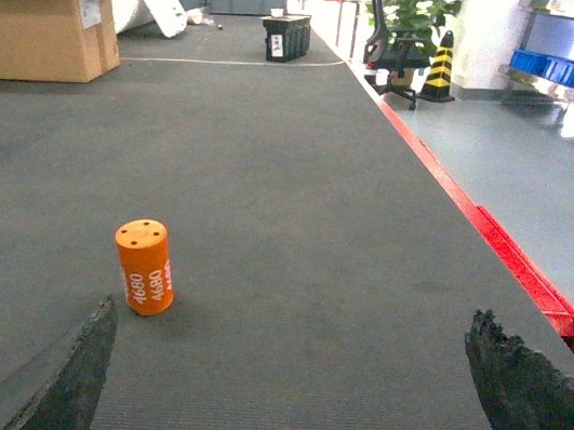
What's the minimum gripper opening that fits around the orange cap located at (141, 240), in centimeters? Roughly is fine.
Just about 4cm.
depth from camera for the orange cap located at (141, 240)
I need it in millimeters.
Roughly 378mm from the viewpoint.
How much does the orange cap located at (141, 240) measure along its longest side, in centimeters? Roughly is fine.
Probably 9cm.
